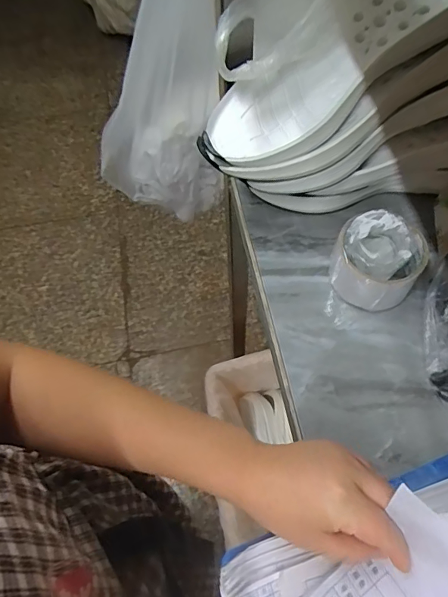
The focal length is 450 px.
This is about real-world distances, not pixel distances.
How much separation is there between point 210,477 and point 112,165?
0.42 m

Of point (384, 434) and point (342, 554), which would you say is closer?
point (342, 554)

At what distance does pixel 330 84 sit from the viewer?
41.2 cm

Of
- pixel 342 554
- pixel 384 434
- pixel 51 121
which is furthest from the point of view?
pixel 51 121

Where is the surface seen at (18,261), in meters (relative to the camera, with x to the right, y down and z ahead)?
(-0.738, -0.138, 1.664)

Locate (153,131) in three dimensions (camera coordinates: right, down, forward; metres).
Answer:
(-0.087, -0.209, 0.558)

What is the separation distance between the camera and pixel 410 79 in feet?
1.31

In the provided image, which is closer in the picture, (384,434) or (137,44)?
(384,434)

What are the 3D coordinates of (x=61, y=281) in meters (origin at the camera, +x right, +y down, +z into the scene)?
(-0.574, -0.062, 1.628)

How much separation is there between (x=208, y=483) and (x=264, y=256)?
0.786 ft

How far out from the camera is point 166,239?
171.1cm

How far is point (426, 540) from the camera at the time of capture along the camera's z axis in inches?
11.14

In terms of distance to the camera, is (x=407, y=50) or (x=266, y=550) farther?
(x=407, y=50)

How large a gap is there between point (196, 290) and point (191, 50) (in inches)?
44.22

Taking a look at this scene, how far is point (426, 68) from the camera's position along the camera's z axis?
1.300ft

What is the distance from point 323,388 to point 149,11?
40.3 cm

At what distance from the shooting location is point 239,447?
0.33m

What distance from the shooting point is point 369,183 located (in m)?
0.47

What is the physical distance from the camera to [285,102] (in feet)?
1.38

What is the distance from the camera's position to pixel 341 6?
38.4cm

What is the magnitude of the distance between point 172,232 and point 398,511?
1.53m

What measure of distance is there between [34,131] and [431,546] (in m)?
2.09

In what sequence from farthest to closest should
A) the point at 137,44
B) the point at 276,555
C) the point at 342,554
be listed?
the point at 137,44 → the point at 276,555 → the point at 342,554
